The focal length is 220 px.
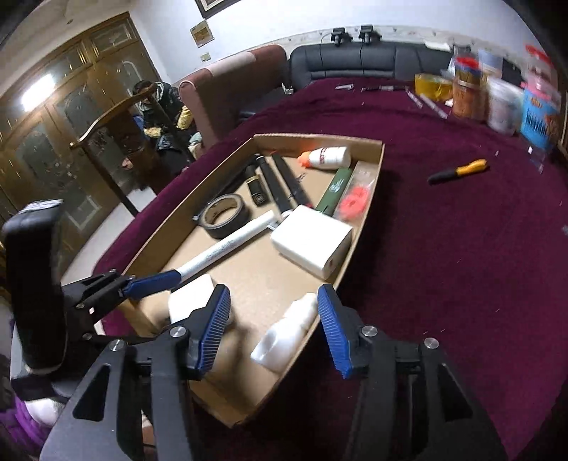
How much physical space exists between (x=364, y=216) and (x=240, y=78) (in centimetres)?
148.4

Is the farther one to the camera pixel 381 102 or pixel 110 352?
pixel 381 102

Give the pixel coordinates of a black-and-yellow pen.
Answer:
(458,170)

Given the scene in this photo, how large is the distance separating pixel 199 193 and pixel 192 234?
55 millimetres

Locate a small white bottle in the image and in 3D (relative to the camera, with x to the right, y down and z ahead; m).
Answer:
[284, 330], at (0.008, 0.064, 0.133)

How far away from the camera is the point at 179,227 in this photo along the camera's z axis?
254mm

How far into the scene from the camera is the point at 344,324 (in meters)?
0.082

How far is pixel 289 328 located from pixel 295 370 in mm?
37

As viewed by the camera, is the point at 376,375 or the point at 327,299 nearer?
the point at 376,375

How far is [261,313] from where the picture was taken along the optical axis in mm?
171

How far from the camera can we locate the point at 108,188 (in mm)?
2240

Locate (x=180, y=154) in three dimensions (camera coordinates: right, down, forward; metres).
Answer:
(-0.735, -0.626, 1.562)

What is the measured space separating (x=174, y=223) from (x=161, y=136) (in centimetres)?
171.6

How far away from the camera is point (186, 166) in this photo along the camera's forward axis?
159.5 cm

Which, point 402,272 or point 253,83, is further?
point 253,83

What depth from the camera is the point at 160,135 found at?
1550mm

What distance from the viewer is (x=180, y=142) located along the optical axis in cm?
87.7

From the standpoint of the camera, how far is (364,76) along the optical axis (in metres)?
1.046

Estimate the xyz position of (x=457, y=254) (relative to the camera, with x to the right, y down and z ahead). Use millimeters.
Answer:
(165, 20, 143)
